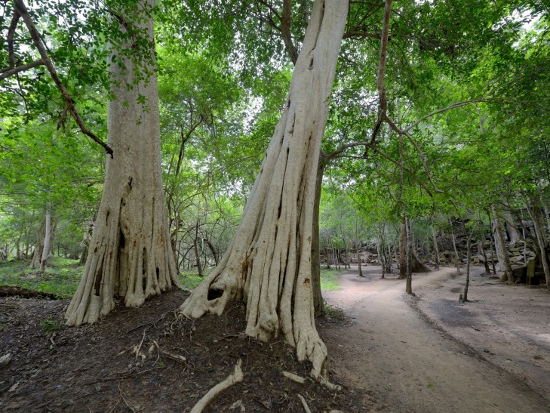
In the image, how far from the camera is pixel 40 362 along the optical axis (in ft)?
9.09

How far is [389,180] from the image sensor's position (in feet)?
21.7

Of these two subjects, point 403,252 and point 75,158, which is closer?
point 75,158

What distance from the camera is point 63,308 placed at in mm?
4008

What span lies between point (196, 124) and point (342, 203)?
12.8 metres

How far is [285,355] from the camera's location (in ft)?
9.44

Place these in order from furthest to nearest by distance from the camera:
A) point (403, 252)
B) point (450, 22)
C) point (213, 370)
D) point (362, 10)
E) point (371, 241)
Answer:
1. point (371, 241)
2. point (403, 252)
3. point (362, 10)
4. point (450, 22)
5. point (213, 370)

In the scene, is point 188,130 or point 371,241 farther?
point 371,241

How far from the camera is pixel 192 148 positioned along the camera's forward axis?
35.4ft

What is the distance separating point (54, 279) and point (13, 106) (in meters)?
8.08

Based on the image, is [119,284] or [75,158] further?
[75,158]

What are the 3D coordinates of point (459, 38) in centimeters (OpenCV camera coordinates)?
(387, -353, 551)

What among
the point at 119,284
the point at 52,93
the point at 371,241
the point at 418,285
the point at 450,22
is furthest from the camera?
the point at 371,241

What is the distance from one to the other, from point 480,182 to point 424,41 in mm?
3638

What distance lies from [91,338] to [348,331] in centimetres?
469

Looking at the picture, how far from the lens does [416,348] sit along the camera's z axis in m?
4.89

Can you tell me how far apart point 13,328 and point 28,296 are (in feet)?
5.41

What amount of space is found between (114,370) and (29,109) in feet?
9.99

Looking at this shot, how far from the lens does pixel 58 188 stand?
701 centimetres

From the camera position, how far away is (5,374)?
2579mm

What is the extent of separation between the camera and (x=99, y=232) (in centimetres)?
393

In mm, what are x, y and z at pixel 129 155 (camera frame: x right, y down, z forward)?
(-2309, -814, 4191)

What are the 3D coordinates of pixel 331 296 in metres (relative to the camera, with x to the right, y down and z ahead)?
(2.35, 3.73, 10.91)
